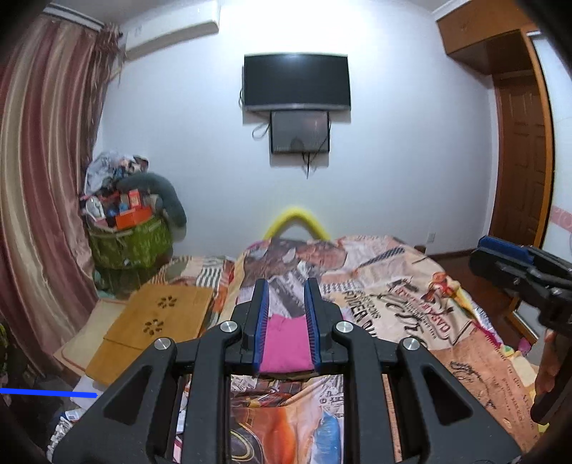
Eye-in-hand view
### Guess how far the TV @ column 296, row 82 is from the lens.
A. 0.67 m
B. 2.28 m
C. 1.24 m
C

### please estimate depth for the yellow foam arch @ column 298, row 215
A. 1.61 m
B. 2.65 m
A

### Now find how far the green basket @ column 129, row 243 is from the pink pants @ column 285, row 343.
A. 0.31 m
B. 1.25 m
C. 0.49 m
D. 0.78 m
B

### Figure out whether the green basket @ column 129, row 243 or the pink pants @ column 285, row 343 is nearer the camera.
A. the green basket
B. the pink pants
B

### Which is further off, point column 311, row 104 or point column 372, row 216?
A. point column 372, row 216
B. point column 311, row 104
A

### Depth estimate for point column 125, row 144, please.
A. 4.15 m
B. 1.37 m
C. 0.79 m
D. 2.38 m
B

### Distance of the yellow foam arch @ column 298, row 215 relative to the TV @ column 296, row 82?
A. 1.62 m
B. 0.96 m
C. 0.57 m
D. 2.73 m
B

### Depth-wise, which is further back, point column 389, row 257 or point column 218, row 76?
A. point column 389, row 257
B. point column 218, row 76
B

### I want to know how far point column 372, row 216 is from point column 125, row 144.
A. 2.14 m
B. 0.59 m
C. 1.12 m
A

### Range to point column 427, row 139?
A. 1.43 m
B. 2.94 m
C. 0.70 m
A

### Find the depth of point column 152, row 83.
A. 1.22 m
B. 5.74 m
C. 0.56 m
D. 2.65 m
A

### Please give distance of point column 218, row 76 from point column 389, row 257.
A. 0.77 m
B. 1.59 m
B

